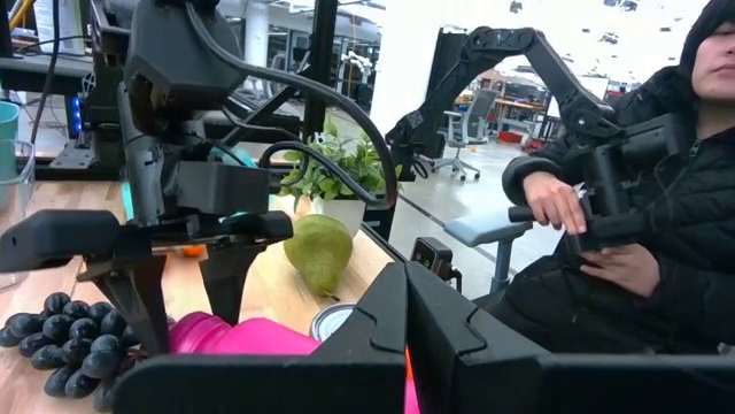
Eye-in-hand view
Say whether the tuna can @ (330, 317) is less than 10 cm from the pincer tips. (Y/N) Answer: N
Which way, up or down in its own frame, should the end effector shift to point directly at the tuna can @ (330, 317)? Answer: down
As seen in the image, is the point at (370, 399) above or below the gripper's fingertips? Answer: below
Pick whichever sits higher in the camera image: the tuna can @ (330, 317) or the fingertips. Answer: the fingertips
